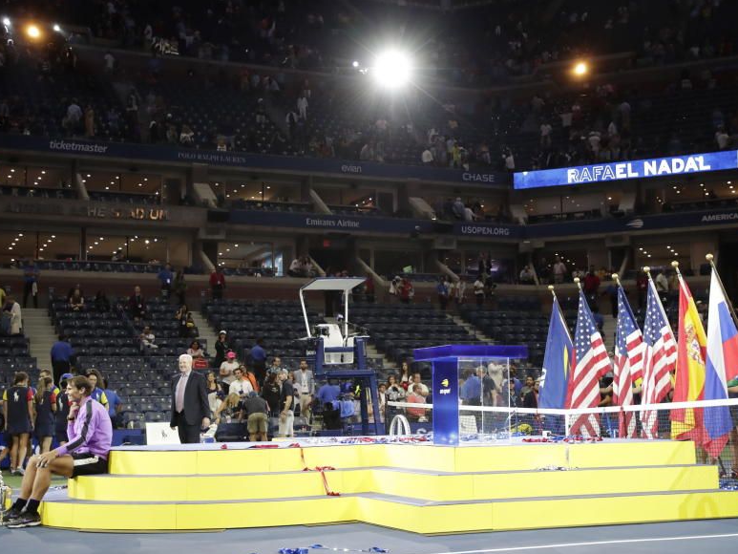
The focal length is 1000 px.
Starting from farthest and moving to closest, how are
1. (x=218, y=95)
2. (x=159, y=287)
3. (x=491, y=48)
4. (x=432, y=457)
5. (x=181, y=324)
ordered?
(x=491, y=48) > (x=218, y=95) > (x=159, y=287) > (x=181, y=324) > (x=432, y=457)

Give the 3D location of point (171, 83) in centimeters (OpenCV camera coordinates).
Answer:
(-809, -792, 4157)

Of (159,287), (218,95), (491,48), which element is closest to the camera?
(159,287)

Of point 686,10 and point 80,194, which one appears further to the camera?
point 686,10

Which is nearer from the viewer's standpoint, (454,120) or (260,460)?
(260,460)

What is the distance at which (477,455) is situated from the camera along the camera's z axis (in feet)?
36.6

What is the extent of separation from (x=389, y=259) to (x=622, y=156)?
33.8 ft

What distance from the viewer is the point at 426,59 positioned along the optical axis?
4810 cm

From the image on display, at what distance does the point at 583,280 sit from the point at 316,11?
21.3m

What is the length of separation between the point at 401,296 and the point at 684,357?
19.8 m

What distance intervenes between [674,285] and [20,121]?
23551 mm

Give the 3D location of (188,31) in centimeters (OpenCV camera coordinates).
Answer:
(-770, -1050, 4333)

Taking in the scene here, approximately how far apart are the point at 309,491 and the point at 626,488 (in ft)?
12.2

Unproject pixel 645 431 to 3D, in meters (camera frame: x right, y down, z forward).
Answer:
(4.38, 2.44, 15.72)

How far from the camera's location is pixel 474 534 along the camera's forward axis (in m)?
10.4

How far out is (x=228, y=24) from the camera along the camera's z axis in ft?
148

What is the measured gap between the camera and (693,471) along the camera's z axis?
466 inches

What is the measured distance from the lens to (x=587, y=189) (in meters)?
42.3

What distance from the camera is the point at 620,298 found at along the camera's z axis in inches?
755

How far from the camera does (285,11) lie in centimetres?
4867

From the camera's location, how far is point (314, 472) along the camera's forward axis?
12.0 m

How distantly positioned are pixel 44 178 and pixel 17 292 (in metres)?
6.76

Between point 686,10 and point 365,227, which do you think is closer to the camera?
point 365,227
